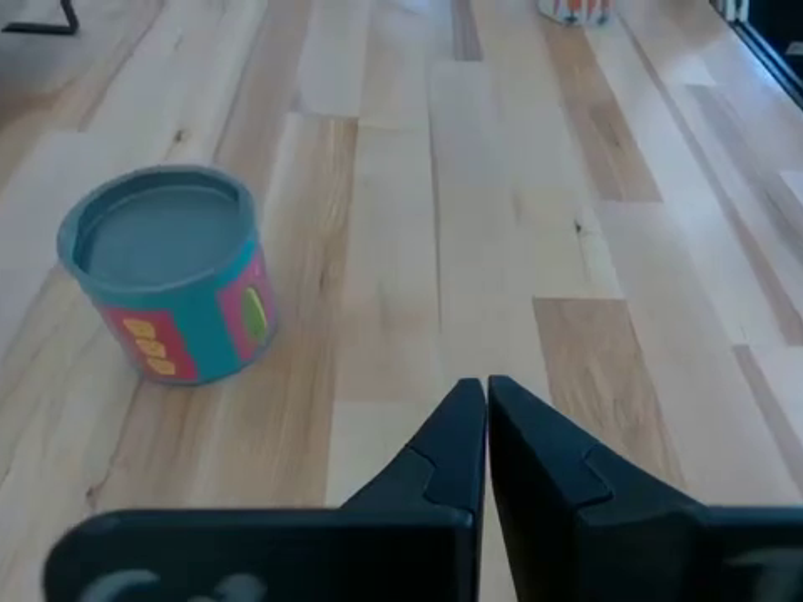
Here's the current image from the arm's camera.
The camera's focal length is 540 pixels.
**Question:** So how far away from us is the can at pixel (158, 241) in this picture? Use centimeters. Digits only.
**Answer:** 17.7

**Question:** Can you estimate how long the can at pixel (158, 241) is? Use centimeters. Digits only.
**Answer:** 7.9

